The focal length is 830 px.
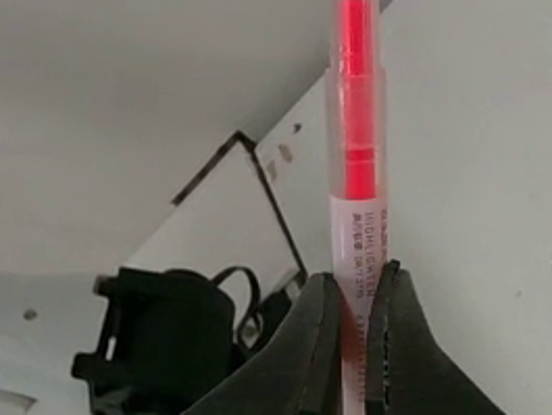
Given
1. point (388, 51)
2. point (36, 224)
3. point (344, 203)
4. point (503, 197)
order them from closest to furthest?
point (344, 203)
point (503, 197)
point (388, 51)
point (36, 224)

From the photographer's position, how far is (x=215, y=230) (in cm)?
71.4

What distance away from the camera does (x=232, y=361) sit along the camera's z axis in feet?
1.569

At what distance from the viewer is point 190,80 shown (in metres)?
0.716

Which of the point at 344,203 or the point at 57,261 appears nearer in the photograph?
the point at 344,203

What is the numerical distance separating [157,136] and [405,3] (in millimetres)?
244

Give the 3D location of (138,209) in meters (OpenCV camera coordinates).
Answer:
(-0.122, 0.001, 0.774)

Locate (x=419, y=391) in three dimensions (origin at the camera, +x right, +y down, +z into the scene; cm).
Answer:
(1.6, 2.0, 9.0)

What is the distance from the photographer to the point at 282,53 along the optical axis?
72.0 cm

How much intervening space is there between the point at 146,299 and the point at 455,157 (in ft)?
0.712

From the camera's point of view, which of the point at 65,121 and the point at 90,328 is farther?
the point at 65,121

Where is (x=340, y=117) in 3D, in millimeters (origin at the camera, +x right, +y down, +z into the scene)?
(10, -14, 128)

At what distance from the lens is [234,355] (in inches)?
19.12

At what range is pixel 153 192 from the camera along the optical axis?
768 millimetres

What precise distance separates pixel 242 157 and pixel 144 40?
0.421 feet

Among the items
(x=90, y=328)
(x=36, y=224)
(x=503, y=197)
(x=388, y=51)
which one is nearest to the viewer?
(x=90, y=328)

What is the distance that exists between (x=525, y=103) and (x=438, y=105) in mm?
78

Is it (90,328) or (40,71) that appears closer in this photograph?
(90,328)

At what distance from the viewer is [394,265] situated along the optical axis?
143 millimetres

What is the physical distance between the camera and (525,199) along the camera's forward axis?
18.48 inches

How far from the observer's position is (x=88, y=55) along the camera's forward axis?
0.684 m

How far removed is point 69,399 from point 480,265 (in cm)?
23.4

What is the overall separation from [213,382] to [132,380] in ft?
0.146
